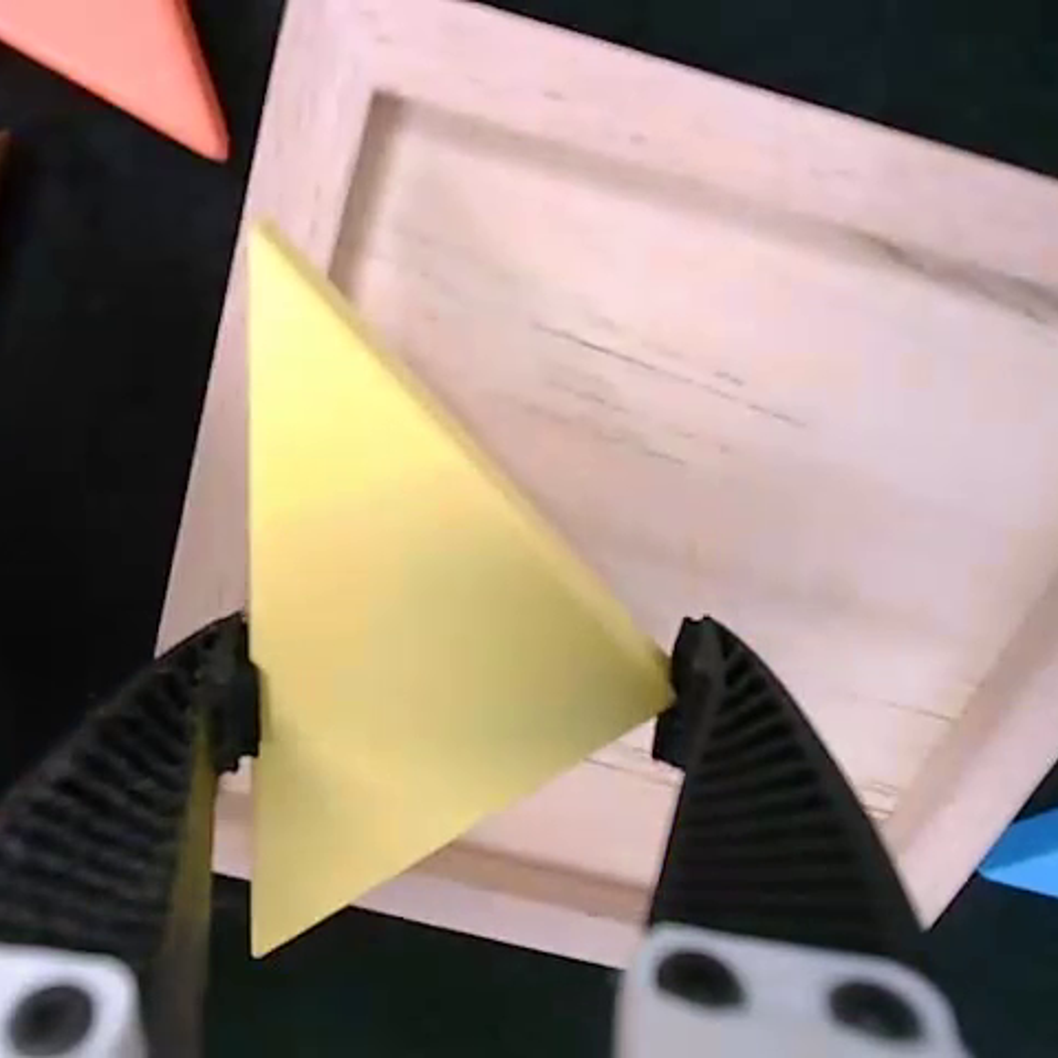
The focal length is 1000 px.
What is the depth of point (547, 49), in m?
0.103
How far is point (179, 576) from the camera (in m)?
0.135
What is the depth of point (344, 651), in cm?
11.5
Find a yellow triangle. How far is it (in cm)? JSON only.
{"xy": [406, 640], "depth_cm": 11.3}
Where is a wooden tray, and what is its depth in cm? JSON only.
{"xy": [754, 375], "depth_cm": 12.1}
